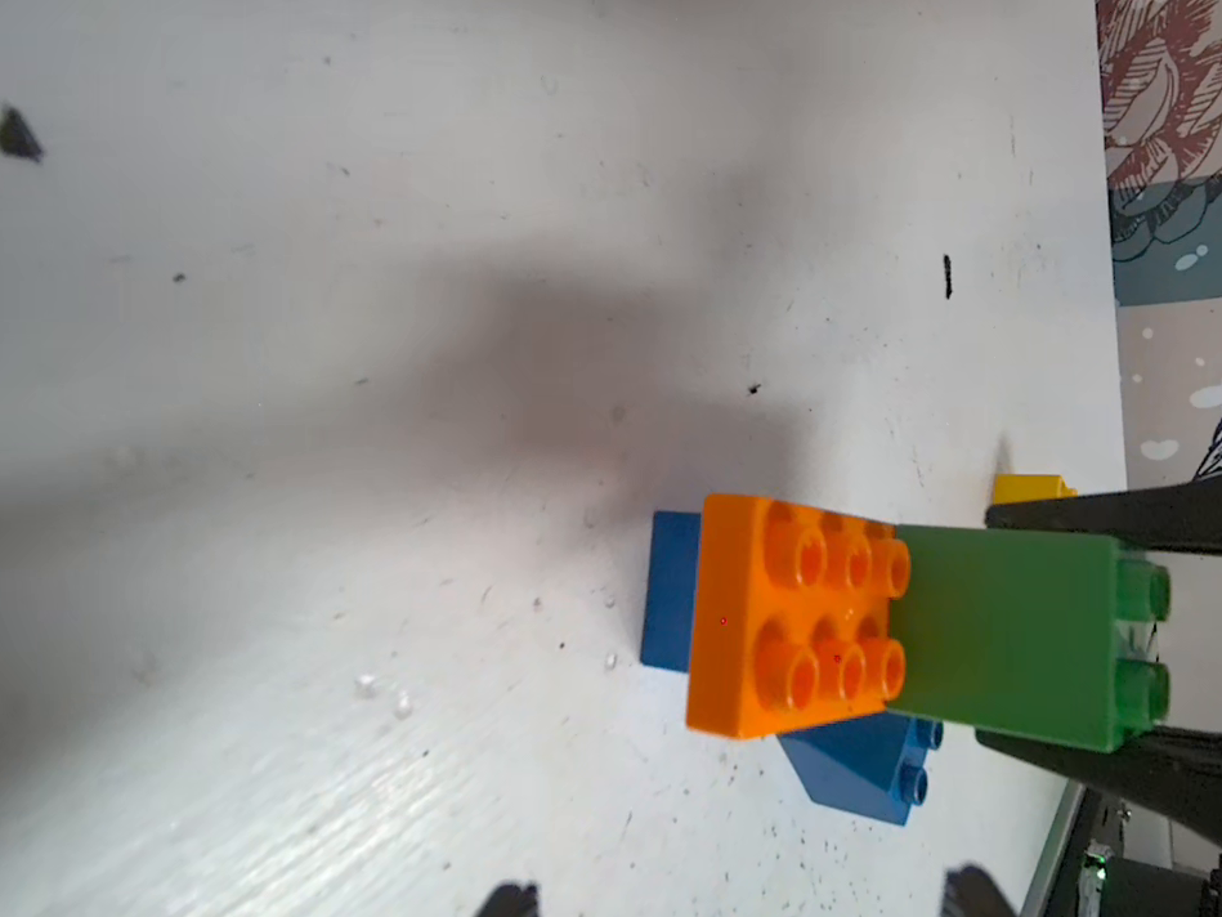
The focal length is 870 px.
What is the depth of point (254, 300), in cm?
12.1
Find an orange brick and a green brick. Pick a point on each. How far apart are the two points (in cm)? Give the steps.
Orange brick: at (801, 577), depth: about 12.4 cm
Green brick: at (1016, 609), depth: about 14.5 cm
Difference in the image plane: about 3.8 cm
Depth difference = 14.5 - 12.4 = 2.1 cm
Total distance = sqrt(difference in the image plane^2 + depth difference^2) = sqrt(3.8^2 + 2.1^2) = 4.3 cm
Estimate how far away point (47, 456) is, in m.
0.101
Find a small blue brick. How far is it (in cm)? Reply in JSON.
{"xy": [674, 523], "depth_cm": 19.4}
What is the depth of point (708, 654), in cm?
12.0
